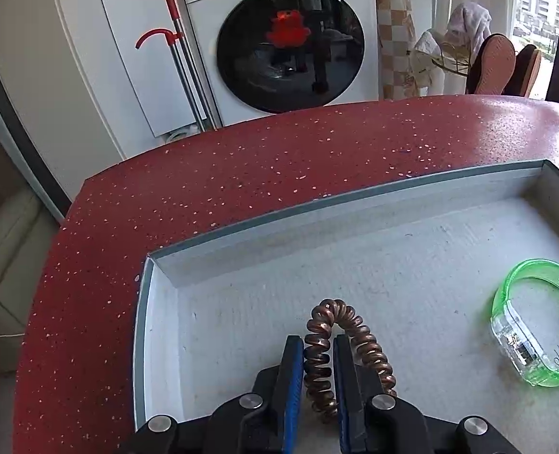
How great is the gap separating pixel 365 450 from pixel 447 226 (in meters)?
0.15

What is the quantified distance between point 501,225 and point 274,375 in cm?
17.5

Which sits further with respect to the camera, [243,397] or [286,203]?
[286,203]

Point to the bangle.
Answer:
(545,322)

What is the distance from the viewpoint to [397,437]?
0.177 feet

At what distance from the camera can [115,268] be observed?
217mm

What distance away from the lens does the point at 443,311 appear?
0.432 ft

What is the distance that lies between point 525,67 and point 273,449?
93.1 centimetres

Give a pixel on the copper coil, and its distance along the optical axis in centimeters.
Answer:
(369, 349), 11.7 centimeters

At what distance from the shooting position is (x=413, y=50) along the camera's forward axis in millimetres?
701

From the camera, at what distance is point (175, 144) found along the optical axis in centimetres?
33.7

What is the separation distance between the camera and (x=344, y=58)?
2.988 feet

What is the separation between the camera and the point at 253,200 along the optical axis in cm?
23.1

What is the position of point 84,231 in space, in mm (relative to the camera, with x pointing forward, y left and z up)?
(271, 211, 3)

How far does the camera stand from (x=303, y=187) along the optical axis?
22.9 cm

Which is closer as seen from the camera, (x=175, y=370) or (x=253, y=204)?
(x=175, y=370)

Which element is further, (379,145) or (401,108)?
(401,108)

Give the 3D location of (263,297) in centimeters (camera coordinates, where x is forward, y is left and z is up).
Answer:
(16.3, 1.0, -3.9)

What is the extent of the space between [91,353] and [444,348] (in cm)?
22.4
